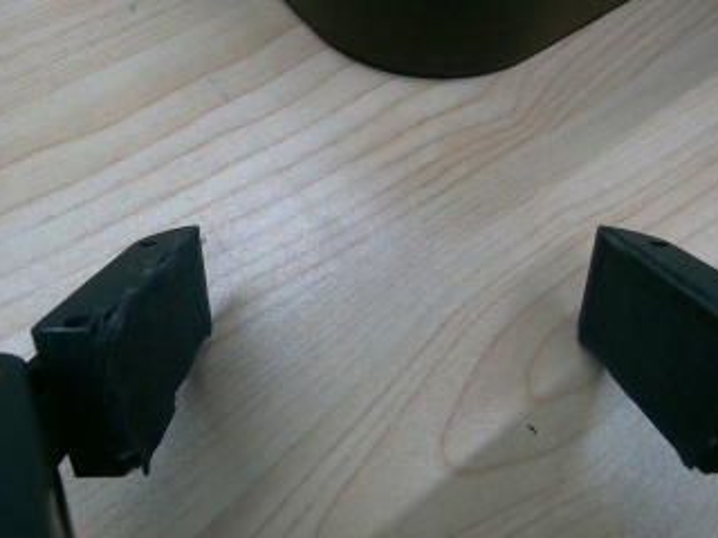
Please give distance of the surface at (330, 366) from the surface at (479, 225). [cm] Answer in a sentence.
The 3D distance between the surface at (330, 366) and the surface at (479, 225) comes to 4.7 centimeters.
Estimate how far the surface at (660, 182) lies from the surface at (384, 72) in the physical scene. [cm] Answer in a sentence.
Going straight from the surface at (384, 72) to the surface at (660, 182) covers 7.5 centimeters.
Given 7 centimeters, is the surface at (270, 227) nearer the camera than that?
no
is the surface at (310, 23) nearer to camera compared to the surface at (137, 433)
no
